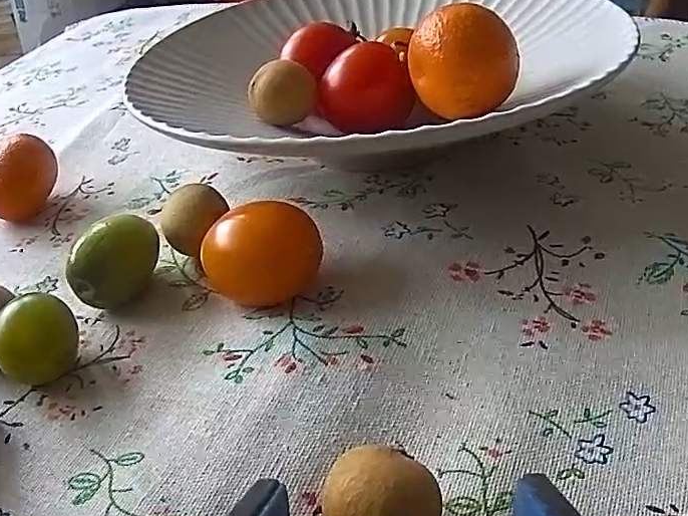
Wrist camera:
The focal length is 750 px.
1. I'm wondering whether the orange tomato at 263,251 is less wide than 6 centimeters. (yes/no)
yes
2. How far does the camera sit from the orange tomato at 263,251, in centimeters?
The depth is 20.9 centimeters.
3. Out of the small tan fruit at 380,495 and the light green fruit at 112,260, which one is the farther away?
The farther one is the light green fruit.
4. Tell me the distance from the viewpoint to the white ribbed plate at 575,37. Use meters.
0.295 meters or so.
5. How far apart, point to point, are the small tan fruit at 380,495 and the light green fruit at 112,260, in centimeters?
Looks like 12.4 centimeters.
